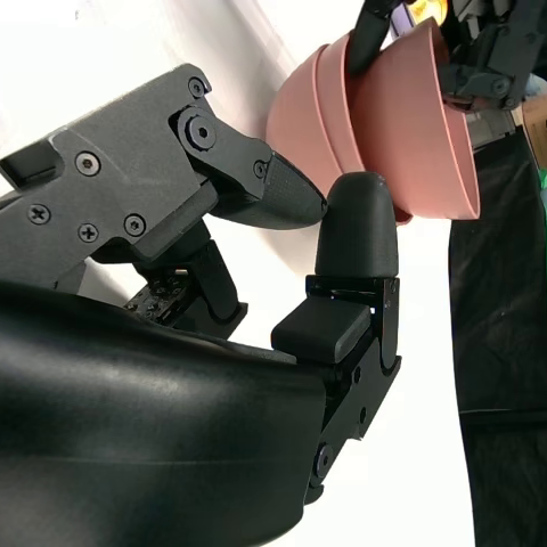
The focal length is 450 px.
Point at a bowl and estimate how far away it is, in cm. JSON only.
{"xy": [414, 141], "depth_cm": 25.9}
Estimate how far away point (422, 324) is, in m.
0.500
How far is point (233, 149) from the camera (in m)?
0.095
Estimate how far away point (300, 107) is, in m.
0.268
